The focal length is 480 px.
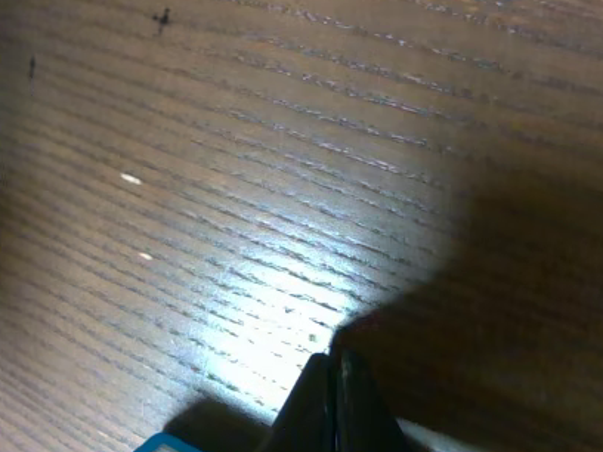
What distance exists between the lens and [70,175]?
115 mm

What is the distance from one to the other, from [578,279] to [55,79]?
0.388 feet

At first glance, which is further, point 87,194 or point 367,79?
point 87,194

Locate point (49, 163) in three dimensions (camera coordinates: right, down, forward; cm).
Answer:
(-6.0, -1.5, 11.7)

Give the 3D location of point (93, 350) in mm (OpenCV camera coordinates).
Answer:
(-50, 30, 119)

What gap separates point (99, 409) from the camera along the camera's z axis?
0.12 m

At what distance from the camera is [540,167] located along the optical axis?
0.262 ft

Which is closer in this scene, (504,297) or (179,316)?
(504,297)

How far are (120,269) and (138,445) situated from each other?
4.3 cm

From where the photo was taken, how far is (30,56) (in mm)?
115

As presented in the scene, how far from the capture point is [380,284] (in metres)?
0.09

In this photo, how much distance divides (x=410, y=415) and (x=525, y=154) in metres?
0.05

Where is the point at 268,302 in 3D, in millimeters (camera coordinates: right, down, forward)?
(-7, 16, 101)

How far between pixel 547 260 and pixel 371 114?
41 mm

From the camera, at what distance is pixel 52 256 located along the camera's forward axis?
120 millimetres

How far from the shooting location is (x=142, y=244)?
0.11 m

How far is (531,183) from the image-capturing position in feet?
0.27

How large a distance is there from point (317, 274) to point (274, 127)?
30mm

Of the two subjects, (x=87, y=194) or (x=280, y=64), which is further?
(x=87, y=194)

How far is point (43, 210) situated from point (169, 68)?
48mm

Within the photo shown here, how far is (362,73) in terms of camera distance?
0.290 ft
